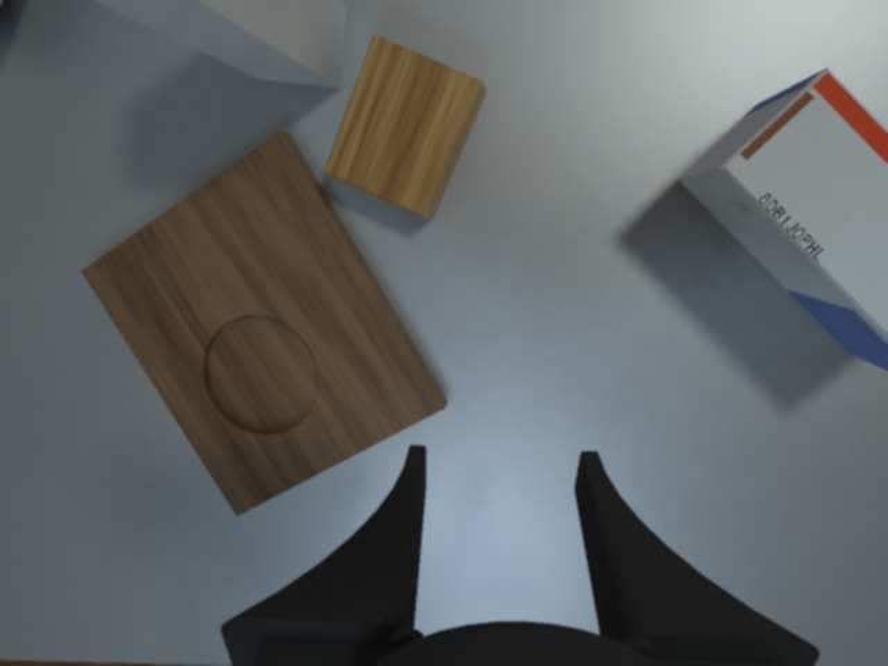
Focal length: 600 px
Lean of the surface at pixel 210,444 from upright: 90°
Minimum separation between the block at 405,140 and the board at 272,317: 0.8cm
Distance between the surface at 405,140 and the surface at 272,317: 7.9cm
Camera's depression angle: 76°
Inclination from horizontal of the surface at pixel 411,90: 0°
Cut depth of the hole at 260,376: 0.4cm
